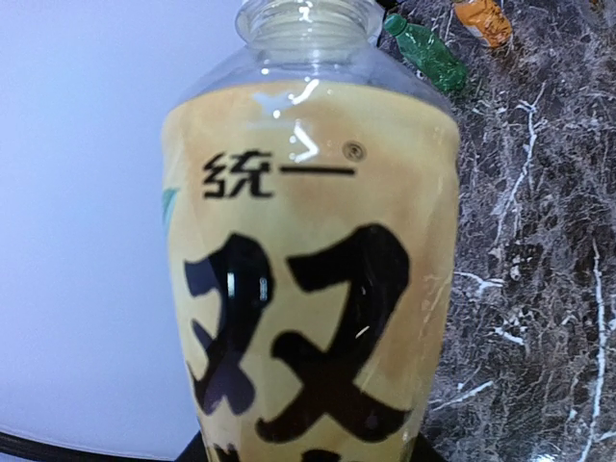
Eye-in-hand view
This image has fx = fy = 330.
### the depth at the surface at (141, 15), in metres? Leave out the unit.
0.458

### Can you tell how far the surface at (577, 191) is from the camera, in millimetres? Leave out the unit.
267

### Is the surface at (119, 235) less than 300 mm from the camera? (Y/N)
N.

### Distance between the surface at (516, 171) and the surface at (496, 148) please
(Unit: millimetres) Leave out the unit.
49

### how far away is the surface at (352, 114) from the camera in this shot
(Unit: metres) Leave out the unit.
0.051

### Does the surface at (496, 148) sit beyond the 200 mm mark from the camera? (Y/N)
Y.

